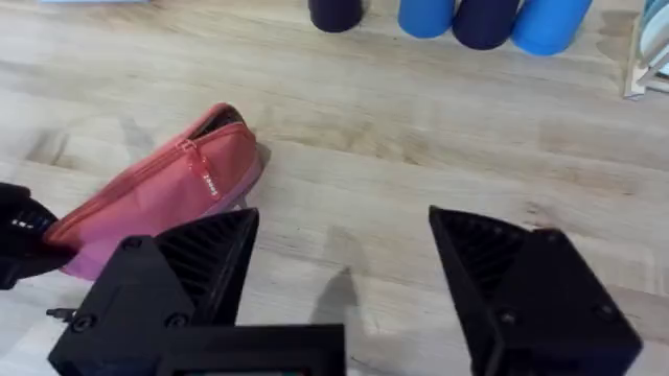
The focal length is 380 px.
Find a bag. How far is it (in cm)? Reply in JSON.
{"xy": [158, 193], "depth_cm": 36.6}
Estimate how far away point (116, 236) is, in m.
0.360
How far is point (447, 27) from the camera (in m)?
0.506
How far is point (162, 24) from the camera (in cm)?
55.2
